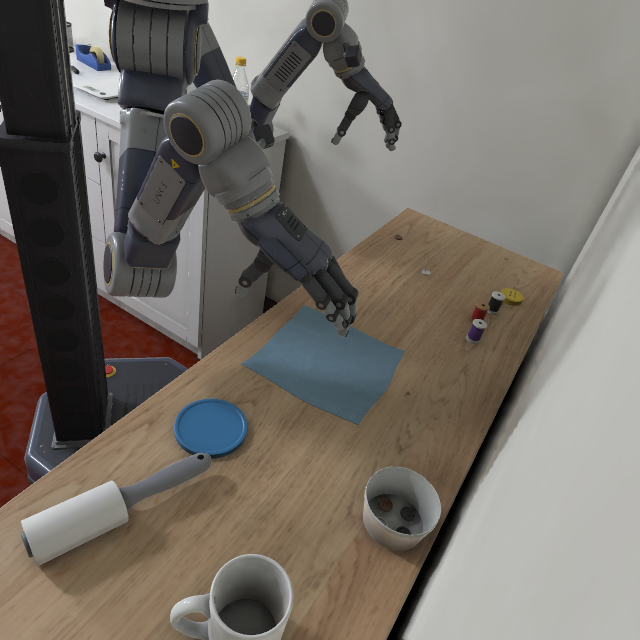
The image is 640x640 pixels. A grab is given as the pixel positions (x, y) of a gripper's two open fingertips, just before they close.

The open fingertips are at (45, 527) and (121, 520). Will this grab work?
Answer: No

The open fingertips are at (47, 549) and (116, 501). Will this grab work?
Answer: No

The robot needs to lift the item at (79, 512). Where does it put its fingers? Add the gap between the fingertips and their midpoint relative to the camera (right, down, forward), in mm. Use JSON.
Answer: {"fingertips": [[62, 499], [87, 558]], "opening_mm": 84, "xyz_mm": [-279, 236, 601]}

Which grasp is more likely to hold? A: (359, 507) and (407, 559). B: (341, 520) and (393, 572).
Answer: A

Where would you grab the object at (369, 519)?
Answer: [[357, 511], [418, 556]]

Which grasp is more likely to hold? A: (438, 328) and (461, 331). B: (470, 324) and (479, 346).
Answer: B

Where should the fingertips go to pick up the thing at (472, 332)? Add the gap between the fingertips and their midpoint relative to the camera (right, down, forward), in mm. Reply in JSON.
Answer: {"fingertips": [[463, 333], [486, 336]], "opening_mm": 47, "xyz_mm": [305, 30, 1043]}

